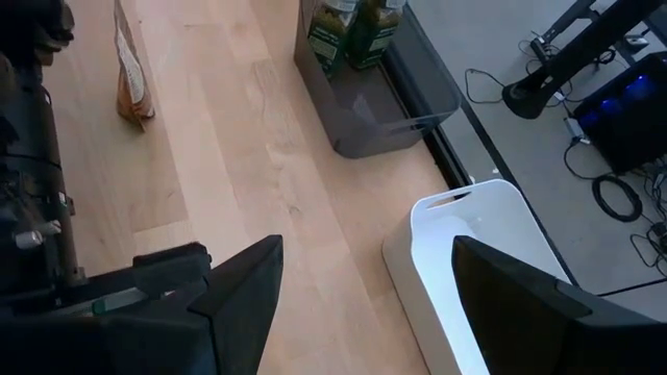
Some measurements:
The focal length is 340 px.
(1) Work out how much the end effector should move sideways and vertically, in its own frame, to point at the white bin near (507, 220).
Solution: 16.7cm right, then 9.7cm down.
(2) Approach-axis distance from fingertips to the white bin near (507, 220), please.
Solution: 21.8cm.
